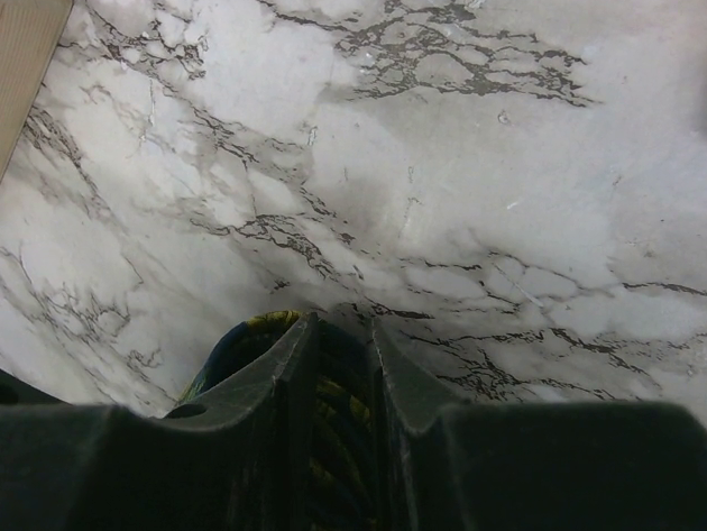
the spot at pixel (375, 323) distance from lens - 14 centimeters.
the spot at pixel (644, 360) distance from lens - 11 centimeters.
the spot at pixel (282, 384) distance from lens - 10 centimeters.
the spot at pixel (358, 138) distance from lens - 13 centimeters.
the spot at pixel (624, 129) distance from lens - 10 centimeters.
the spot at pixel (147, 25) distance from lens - 16 centimeters.
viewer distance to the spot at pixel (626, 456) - 3 centimeters.
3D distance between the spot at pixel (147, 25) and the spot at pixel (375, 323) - 13 centimeters.
